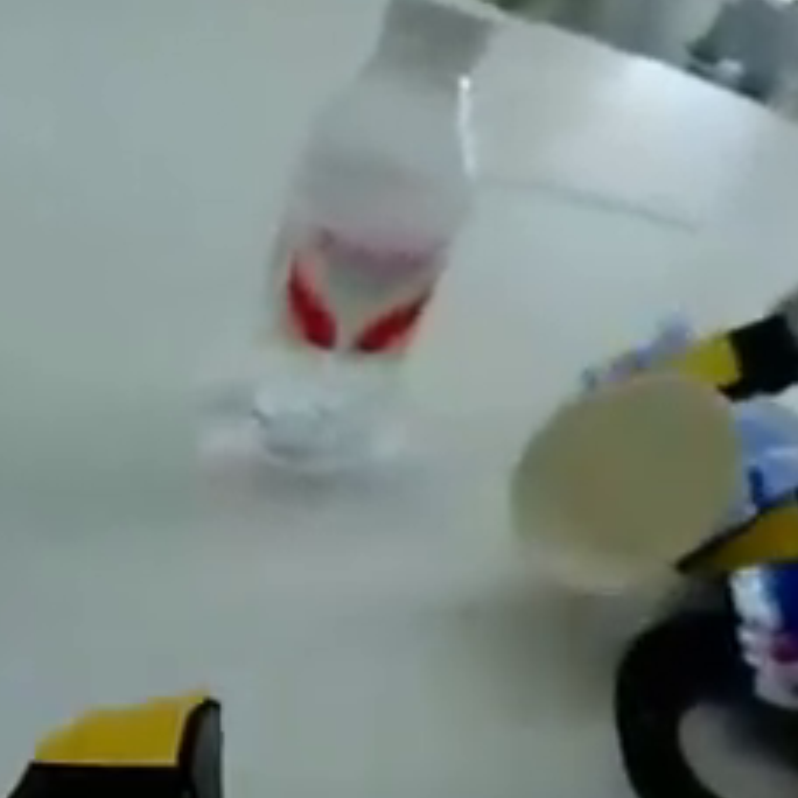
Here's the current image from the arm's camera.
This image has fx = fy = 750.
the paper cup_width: 7.6 cm
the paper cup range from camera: 21.8 cm
